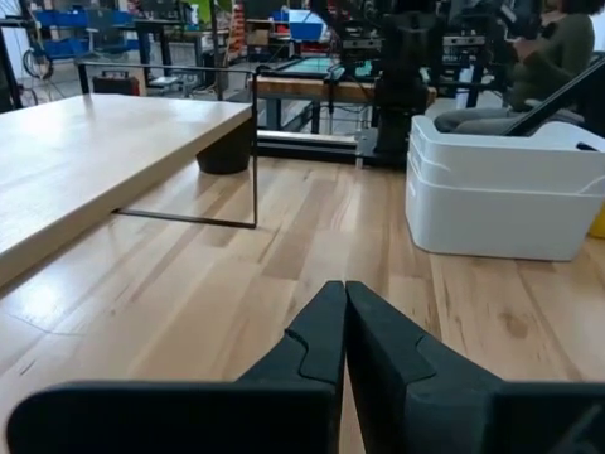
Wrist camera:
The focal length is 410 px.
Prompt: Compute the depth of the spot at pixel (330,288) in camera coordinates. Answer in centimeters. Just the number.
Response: 9.9

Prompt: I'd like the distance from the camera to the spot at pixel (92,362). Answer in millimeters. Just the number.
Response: 304

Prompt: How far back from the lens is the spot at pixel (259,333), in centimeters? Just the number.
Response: 33.5

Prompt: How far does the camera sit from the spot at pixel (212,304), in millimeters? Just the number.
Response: 368

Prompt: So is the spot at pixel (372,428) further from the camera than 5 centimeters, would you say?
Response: Yes.

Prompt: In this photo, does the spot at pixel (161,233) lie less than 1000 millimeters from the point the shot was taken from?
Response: Yes.

